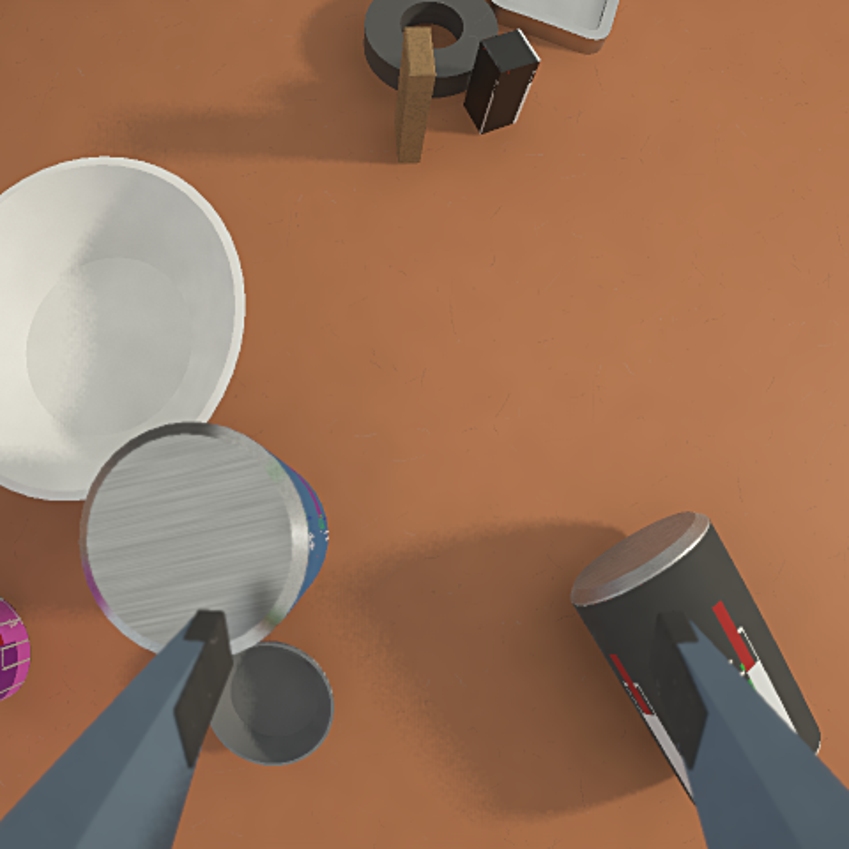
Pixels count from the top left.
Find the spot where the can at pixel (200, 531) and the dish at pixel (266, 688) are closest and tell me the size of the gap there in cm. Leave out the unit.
1.1

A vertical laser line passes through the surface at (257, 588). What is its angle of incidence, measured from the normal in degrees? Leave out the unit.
0

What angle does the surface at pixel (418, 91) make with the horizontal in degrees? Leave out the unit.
90

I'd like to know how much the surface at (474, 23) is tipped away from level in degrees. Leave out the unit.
0

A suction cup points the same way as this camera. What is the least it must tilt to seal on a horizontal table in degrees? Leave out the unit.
9

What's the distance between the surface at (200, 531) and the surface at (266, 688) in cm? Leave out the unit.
13.8

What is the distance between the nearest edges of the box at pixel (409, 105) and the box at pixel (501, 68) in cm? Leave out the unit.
2.6

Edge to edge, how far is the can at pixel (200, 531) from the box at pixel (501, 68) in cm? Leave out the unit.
18.5

